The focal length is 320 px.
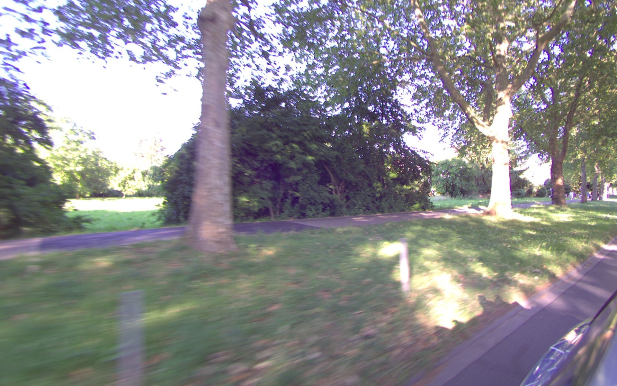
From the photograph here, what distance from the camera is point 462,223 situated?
12053 millimetres

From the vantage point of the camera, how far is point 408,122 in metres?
22.3

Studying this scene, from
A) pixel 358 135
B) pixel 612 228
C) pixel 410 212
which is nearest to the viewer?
pixel 612 228

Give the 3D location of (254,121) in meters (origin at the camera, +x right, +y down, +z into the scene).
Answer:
(-2.22, -2.94, 14.32)

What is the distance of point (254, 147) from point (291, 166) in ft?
5.49

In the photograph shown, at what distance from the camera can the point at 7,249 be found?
6122 millimetres

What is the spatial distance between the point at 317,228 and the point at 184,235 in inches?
177

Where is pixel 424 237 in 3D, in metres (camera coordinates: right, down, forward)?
(3.31, 1.27, 8.79)

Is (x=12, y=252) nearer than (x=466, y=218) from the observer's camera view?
Yes

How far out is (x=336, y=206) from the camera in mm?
16594

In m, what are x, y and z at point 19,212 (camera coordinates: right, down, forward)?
(-7.65, 0.59, 8.56)

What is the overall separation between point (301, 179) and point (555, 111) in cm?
2074

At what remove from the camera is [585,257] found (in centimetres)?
701

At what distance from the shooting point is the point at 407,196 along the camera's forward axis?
68.4 feet

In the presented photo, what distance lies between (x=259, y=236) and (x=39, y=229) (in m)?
6.52

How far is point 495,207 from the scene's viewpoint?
15.5 m

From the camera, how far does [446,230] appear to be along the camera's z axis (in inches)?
397

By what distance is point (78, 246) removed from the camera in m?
6.40

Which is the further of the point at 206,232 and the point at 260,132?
the point at 260,132

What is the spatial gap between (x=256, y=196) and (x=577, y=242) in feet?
33.1

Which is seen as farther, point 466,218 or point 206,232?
point 466,218

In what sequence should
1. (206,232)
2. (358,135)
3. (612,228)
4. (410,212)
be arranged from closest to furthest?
(206,232)
(612,228)
(410,212)
(358,135)

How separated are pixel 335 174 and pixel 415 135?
9190 mm
